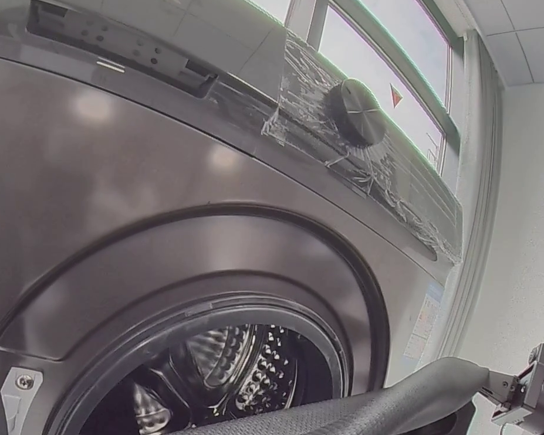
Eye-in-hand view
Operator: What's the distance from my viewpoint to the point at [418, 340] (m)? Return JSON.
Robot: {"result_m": 0.405}
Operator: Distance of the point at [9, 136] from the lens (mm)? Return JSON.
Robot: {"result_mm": 127}
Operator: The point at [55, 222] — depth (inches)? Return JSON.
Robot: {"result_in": 5.7}
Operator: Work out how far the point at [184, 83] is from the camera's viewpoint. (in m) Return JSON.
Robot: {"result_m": 0.186}
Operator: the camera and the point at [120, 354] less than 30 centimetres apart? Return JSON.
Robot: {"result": true}
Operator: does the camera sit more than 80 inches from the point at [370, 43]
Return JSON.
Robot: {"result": false}
